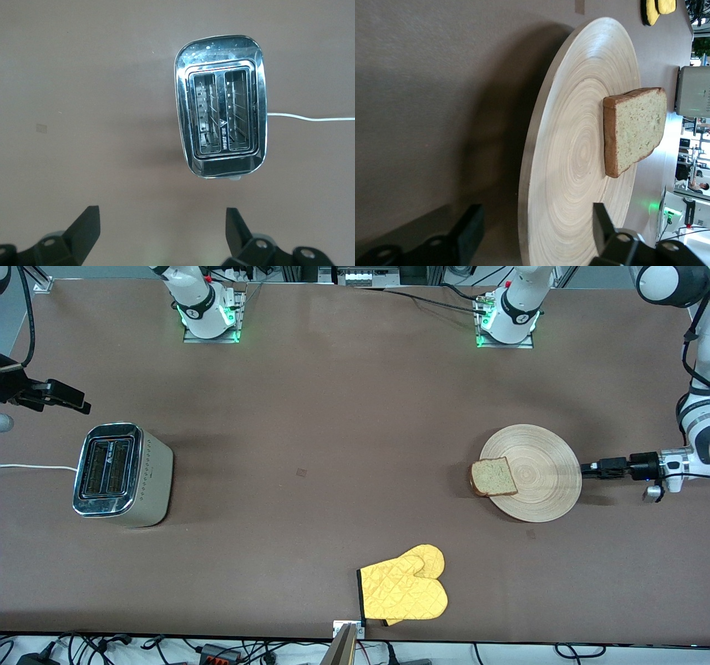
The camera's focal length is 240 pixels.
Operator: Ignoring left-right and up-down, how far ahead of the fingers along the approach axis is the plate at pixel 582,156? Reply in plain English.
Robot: The approach-axis offset between the TCP and the plate at pixel 582,156 is 12.4 centimeters.
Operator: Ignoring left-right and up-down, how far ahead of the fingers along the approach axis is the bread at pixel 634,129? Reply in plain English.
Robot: The approach-axis offset between the TCP and the bread at pixel 634,129 is 18.7 centimeters.
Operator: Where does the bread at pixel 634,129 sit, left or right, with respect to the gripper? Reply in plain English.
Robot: With the gripper as reference, the bread at pixel 634,129 sits to the right.
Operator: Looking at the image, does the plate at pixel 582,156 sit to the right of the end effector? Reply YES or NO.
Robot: YES
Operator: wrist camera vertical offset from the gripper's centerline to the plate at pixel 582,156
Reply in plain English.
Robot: In the end effector frame, the vertical misalignment between the approach axis and the plate at pixel 582,156 is 1.0 centimeters up.
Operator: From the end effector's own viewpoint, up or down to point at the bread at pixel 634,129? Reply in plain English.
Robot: The gripper, to aim squarely at the bread at pixel 634,129, must move in the image up.
